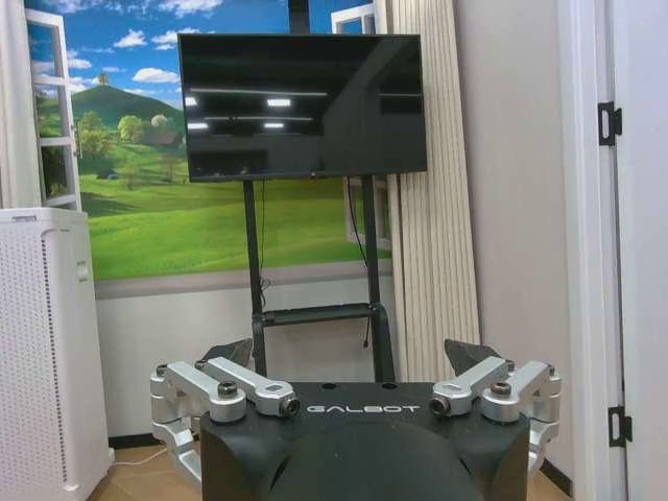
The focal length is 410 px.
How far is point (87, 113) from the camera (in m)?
1.77
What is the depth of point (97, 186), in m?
1.79
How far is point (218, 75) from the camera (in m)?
1.57
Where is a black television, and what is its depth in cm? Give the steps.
Location: (304, 108)
Endpoints: (184, 108), (423, 99)
Apparent size = √((423 - 184)² + (108 - 99)²) = 239 px
True size ≈ 96.2 cm
Depth = focal length × true size / apparent size = 410 × 96.2 / 239 = 165.0 cm
